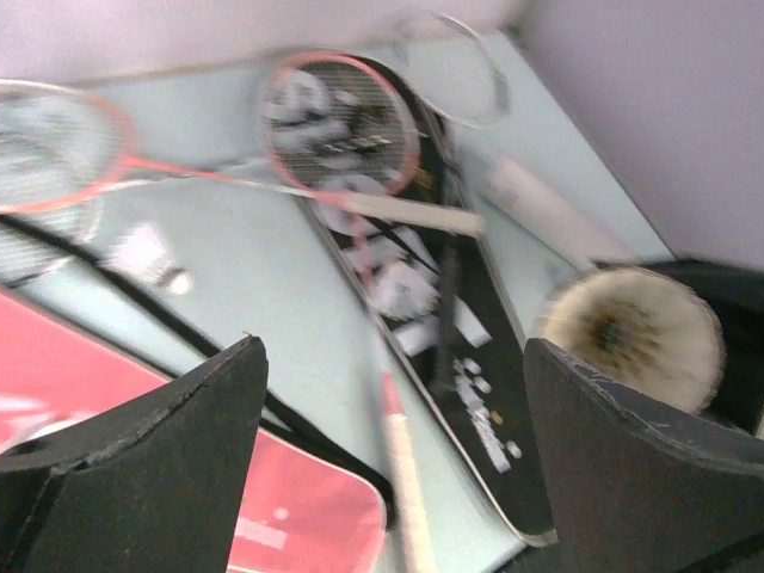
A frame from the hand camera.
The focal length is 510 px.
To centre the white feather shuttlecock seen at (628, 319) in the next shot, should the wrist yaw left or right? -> right
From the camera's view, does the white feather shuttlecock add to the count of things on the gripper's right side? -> yes
